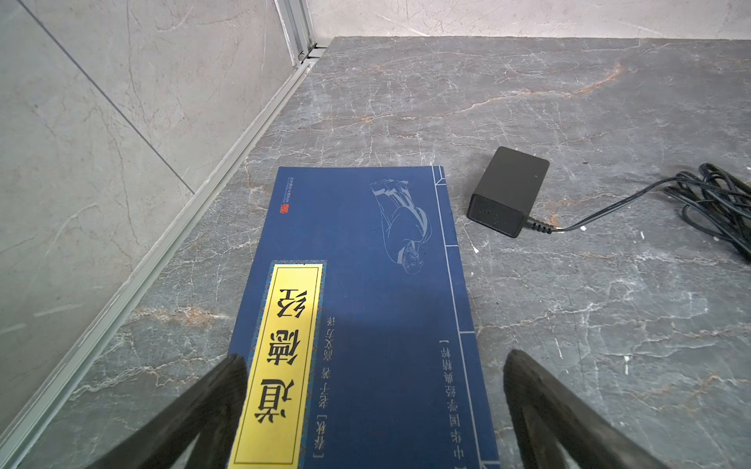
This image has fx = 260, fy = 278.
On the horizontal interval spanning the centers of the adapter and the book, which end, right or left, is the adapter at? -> right
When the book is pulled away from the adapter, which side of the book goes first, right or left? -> left
